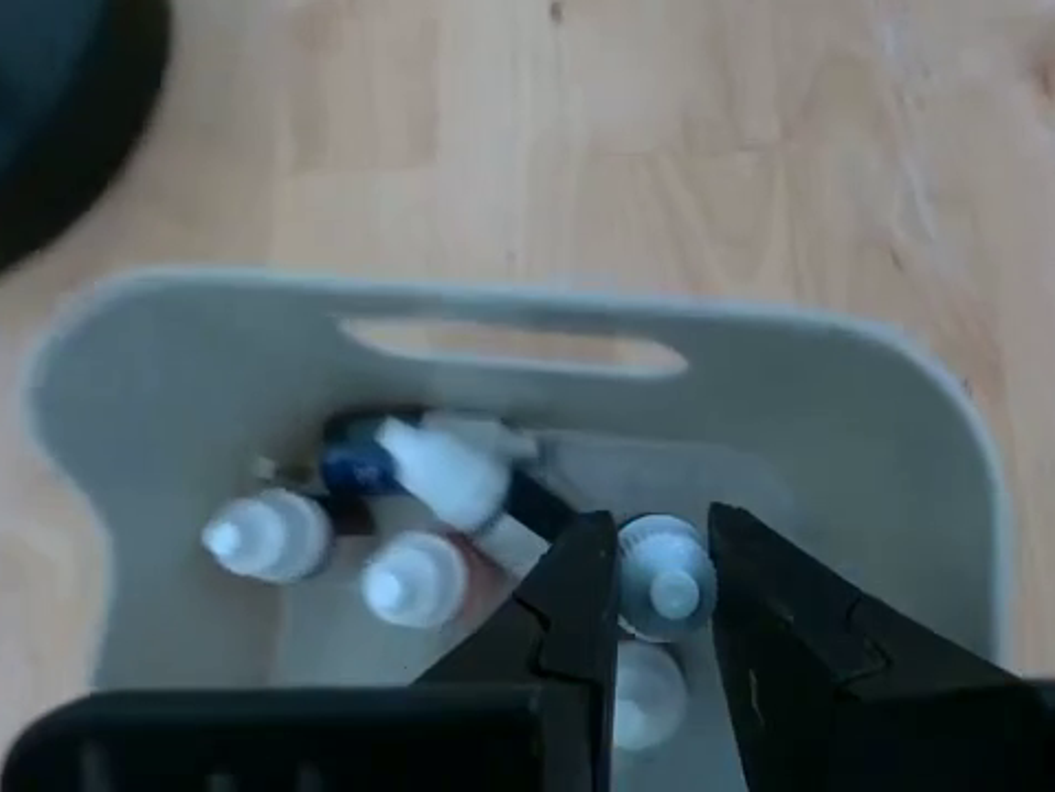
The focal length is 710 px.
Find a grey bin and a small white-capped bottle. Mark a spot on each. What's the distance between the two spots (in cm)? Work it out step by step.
Grey bin: pixel (198, 361), depth ≈ 11.6 cm
Small white-capped bottle: pixel (267, 537), depth ≈ 13.2 cm
Difference in the image plane ≈ 3.2 cm
Depth difference = 13.2 - 11.6 = 1.6 cm
Straight-line distance = √(difference in the image plane² + depth difference²) = √(3.2² + 1.6²) = 3.6 cm
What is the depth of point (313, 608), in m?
0.162
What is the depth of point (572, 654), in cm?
6.4
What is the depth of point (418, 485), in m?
0.135
